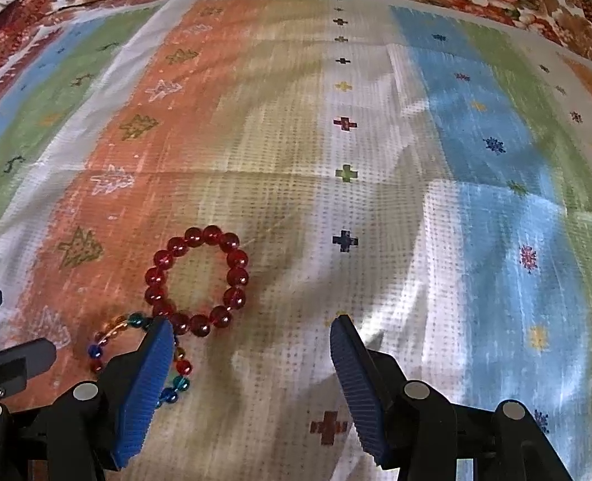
<question>By what amount is the spot at x=59, y=292 deeper than the spot at x=119, y=441? A rough figure will do. Answer in a sentence.</question>
<answer>That's about 142 millimeters.</answer>
<question>By what amount is the spot at x=333, y=16 deeper than the spot at x=470, y=397? A rough figure will do. Answer in a sentence.</question>
<answer>That's about 243 millimeters.</answer>
<question>By what amount is the spot at x=388, y=82 deeper than the spot at x=455, y=356? A rough figure will do. Answer in a sentence.</question>
<answer>That's about 137 millimeters.</answer>
<question>Camera distance of the spot at x=183, y=428? A rough figure will do. Tell me briefly.</question>
<answer>160 millimeters from the camera.</answer>
<question>Please estimate how far the spot at x=333, y=16 lies from the spot at x=119, y=441. A rough figure will do. Tell me briefly.</question>
<answer>Roughly 512 millimeters.</answer>
<question>How far off is the spot at x=470, y=397 from the spot at x=388, y=82? A rough figure will do. Tell me briefly.</question>
<answer>About 292 millimeters, straight-line.</answer>
